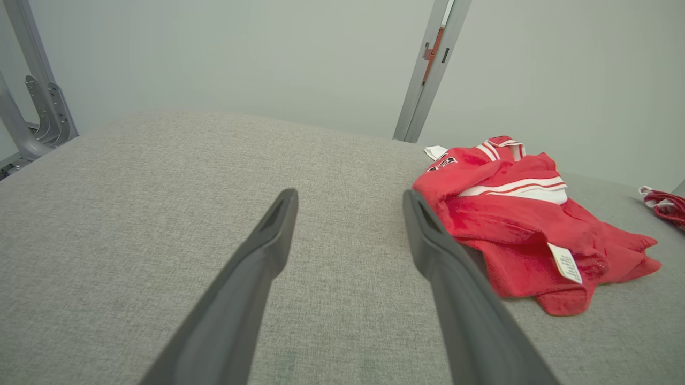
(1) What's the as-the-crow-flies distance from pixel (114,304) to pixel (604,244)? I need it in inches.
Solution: 16.3
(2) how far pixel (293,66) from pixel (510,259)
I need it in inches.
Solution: 24.7
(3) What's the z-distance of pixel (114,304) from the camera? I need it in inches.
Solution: 6.2
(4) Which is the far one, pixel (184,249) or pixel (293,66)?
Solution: pixel (293,66)
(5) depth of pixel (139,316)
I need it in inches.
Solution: 6.1
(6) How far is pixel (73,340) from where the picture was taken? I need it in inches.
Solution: 5.5
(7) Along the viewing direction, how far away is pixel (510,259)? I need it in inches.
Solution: 8.2
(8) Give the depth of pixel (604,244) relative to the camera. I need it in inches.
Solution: 9.7
